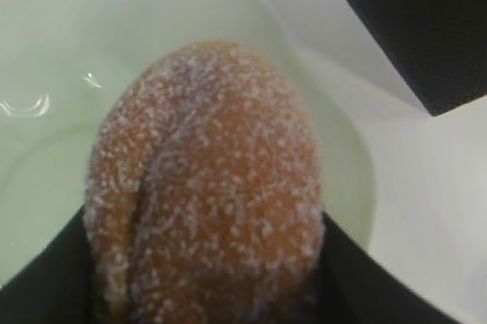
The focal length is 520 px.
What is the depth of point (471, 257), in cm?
23.3
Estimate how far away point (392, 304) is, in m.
0.077
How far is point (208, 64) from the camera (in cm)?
10.8
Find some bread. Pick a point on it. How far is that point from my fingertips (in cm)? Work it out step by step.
Where the fingertips would meet: pixel (201, 237), depth ≈ 12.0 cm
Bread: pixel (203, 212), depth ≈ 8.9 cm
Ahead = object depth - fingertip depth = 8.9 - 12.0 = -3.1 cm
Right of the fingertips ≈ 0.0 cm
Down from the fingertips ≈ -1.2 cm
Distance = √(ahead² + right² + down²) = √((-3.1)² + 0.0² + (-1.2)²) = 3.3 cm
